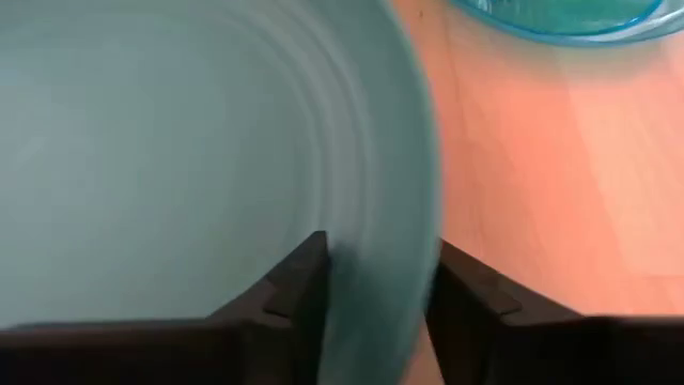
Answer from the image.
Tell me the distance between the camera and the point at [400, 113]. 124mm
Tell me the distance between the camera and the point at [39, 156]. 133mm
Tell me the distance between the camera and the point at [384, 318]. 101mm
